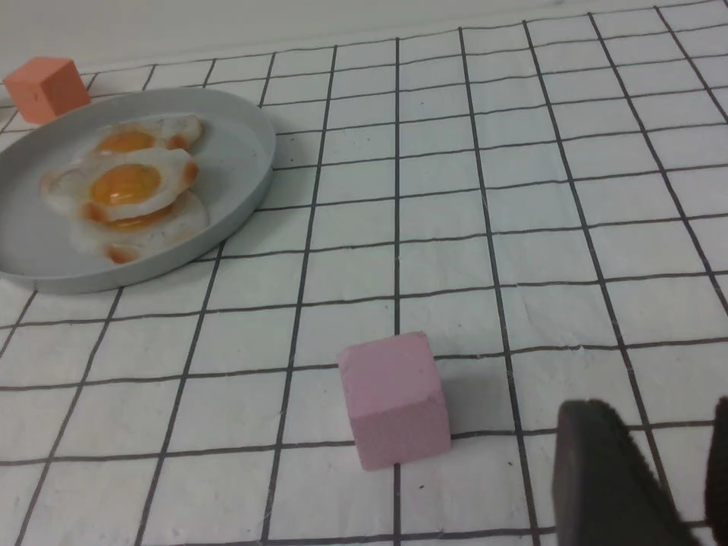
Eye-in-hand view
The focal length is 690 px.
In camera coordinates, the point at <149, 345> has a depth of 32.5 cm.
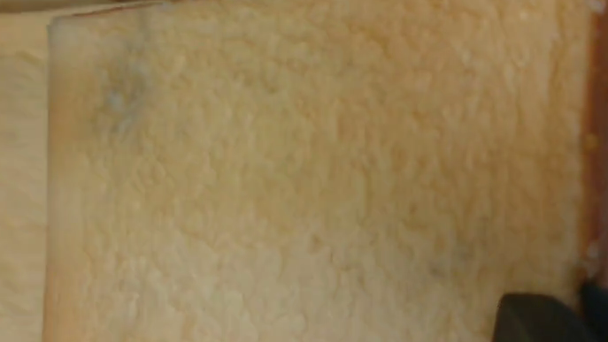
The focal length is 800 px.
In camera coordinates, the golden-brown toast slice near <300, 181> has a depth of 12.2 cm.
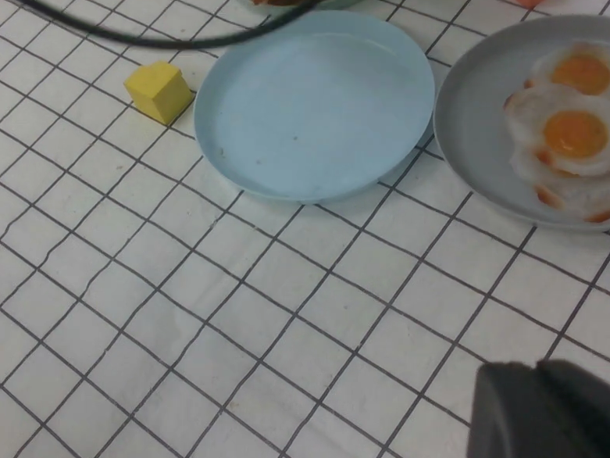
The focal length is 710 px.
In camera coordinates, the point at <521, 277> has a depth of 46.5 cm.
